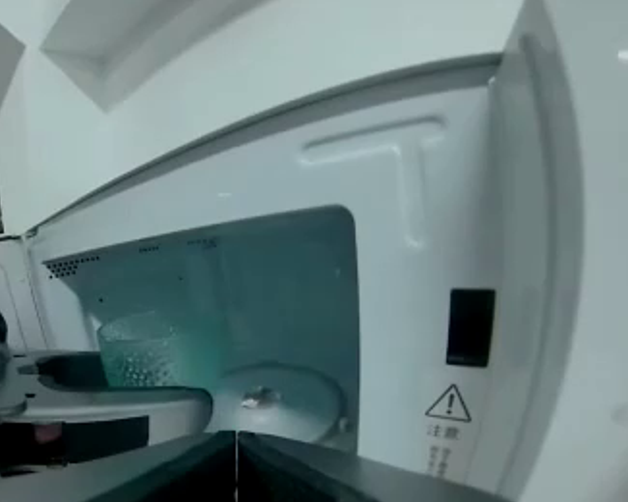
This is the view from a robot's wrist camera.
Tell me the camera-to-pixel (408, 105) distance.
75 mm

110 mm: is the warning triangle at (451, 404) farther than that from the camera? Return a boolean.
False

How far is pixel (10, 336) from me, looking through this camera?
163 mm

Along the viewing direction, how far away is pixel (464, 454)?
76 mm

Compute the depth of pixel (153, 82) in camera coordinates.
471 mm

